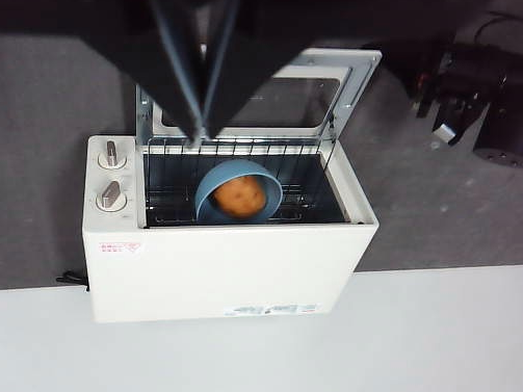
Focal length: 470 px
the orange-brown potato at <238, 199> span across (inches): 2.5
